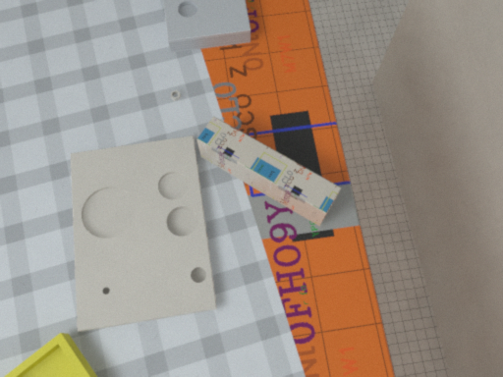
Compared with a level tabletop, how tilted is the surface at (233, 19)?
~0°
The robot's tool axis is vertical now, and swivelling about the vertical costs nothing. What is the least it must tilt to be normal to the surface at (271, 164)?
~0°
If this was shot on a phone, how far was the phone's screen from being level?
~19°
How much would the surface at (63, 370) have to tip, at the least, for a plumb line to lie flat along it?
~90°
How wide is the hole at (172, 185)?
~30 mm
